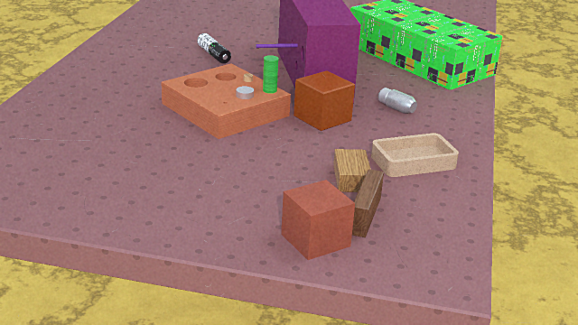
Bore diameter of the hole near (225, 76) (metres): 0.024 m
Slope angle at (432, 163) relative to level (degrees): 90°
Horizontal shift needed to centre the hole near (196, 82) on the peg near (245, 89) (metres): 0.063 m
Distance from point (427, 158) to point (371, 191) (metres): 0.110 m
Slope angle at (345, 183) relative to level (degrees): 90°
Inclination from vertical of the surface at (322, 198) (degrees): 90°
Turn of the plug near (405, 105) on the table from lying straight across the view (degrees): 45°
